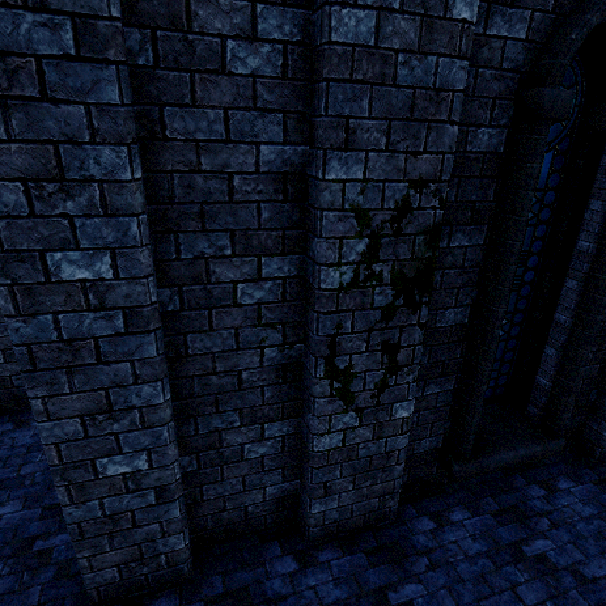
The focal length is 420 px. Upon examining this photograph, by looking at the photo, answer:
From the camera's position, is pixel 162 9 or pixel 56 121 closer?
pixel 56 121

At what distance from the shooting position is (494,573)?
3.70 meters

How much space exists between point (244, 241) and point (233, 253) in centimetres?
11

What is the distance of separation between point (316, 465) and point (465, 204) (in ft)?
8.38

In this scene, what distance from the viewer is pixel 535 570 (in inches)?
147

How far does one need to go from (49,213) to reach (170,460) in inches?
74.2

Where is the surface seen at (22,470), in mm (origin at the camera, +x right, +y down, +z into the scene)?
(-3226, 1952, 4872)

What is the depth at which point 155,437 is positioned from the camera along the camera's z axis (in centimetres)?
303

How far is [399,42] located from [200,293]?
6.70 feet

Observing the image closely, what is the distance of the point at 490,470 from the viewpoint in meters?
4.38

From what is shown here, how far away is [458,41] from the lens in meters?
2.67

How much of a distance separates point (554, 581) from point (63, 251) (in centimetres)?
480

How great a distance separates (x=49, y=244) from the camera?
2398 millimetres

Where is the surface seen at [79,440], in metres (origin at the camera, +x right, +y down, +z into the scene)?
(-1.52, 0.94, 2.86)

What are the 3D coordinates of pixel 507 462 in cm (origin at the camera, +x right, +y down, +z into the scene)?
(225, 177, 443)

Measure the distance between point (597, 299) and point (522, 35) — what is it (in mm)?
2489

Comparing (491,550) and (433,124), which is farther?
(491,550)

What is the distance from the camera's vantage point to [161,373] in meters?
2.89

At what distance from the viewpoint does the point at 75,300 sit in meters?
2.54

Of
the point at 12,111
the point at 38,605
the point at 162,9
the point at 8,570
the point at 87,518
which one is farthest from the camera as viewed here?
the point at 8,570

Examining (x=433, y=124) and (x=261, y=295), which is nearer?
(x=433, y=124)

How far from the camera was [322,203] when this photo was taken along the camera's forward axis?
110 inches

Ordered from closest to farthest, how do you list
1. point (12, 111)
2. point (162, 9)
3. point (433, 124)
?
1. point (12, 111)
2. point (162, 9)
3. point (433, 124)
